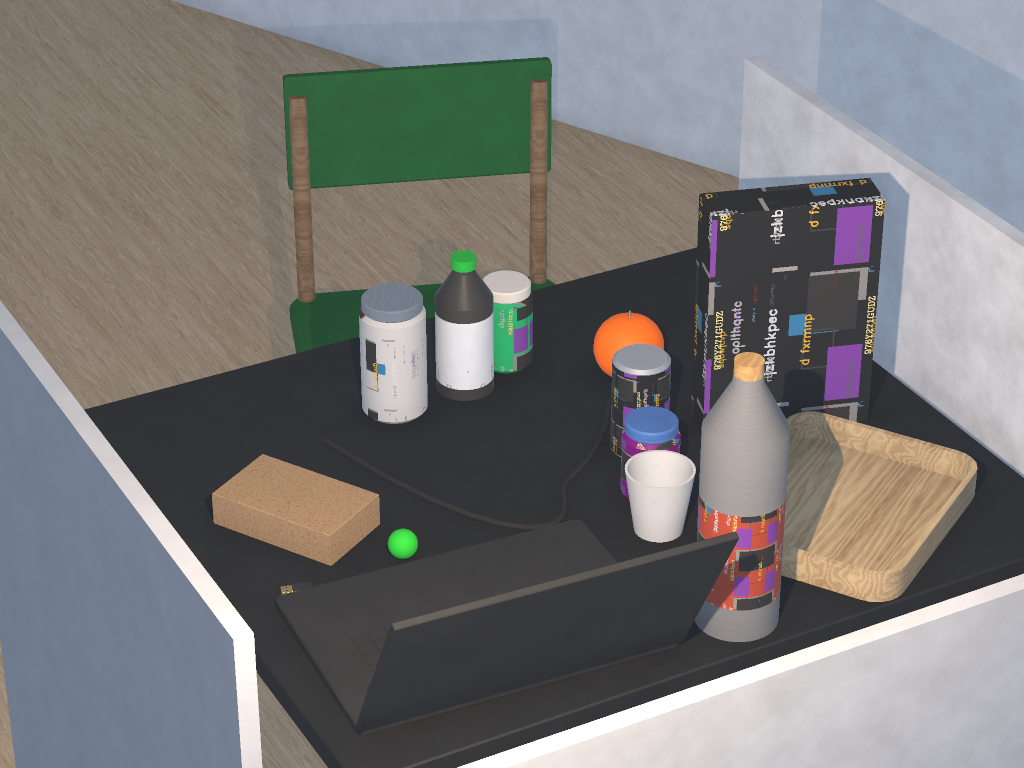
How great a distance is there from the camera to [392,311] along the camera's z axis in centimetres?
303.1

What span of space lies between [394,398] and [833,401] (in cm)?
50.6

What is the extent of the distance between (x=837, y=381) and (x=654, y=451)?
11.08 inches

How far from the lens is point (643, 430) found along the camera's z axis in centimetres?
291.7

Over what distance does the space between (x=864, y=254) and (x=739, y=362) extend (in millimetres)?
429

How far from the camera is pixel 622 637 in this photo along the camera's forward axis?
2.663 metres

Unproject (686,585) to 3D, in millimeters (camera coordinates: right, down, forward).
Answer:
(170, 196, 2609)

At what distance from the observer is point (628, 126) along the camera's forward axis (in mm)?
5845

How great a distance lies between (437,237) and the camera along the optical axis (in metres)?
5.491

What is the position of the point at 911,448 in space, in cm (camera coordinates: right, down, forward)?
(45.0, 7.3, 301.7)

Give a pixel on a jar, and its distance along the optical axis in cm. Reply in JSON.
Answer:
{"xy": [393, 353], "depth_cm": 305.4}

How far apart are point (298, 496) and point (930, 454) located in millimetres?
710

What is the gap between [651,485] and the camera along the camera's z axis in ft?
9.613

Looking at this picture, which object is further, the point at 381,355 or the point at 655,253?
the point at 655,253

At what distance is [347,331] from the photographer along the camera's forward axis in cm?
424.6

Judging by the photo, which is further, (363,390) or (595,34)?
(595,34)

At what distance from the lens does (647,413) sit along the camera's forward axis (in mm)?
2947

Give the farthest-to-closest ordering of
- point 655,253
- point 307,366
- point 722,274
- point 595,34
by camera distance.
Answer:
point 595,34
point 655,253
point 307,366
point 722,274
